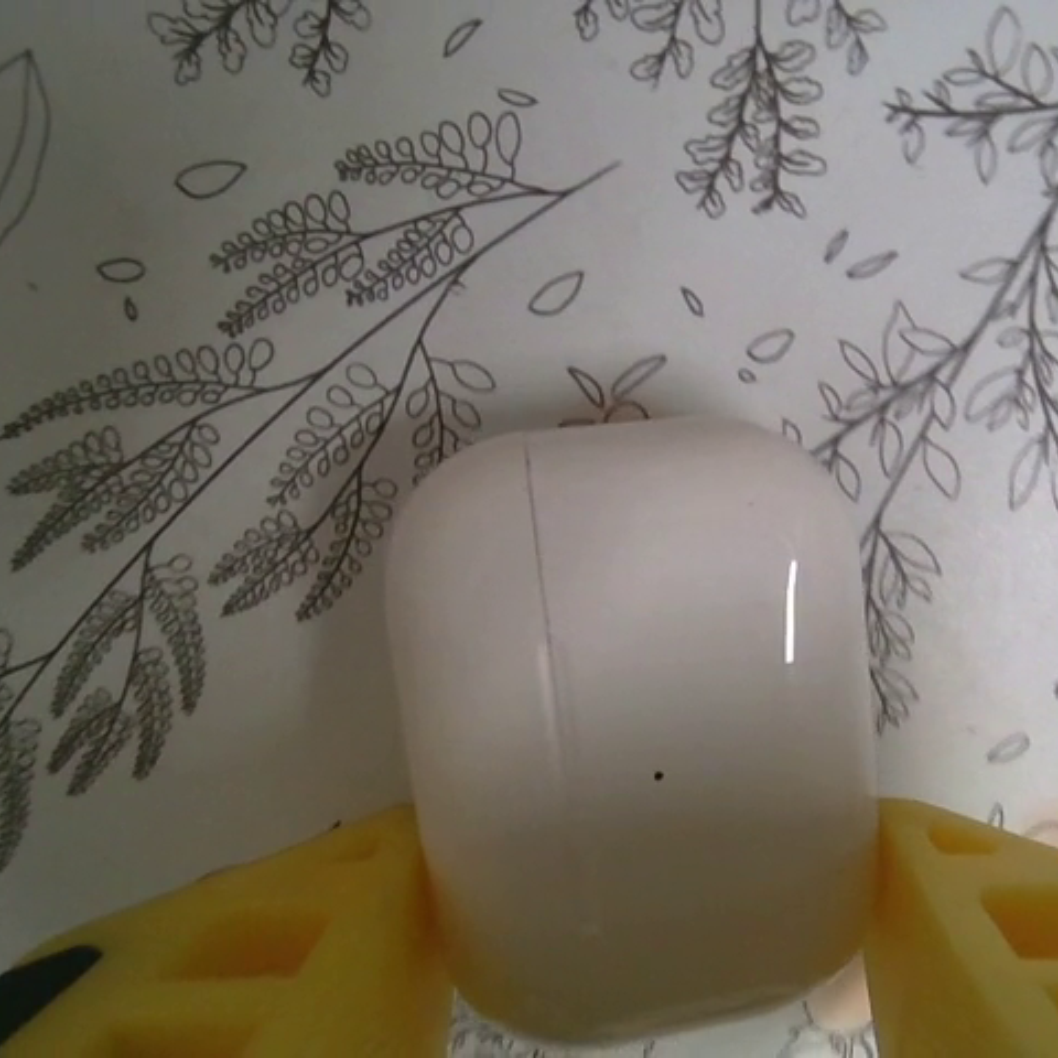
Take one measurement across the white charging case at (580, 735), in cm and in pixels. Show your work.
Physical size ~ 4.2 cm
Edges: (409, 751), (868, 709)
Size in pixels = sqrt((868 - 409)**2 + (751 - 709)**2) = 461 px
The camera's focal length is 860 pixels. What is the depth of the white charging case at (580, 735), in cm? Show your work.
Depth = focal length * physical size / size in pixels = 860 * 4.2 / 461 = 7.8 cm
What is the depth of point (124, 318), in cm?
8.8
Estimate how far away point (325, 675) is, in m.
0.095
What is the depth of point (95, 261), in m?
0.087
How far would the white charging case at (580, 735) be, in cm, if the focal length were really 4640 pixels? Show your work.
Depth = focal length * physical size / size in pixels = 4640 * 4.2 / 461 = 42.3 cm
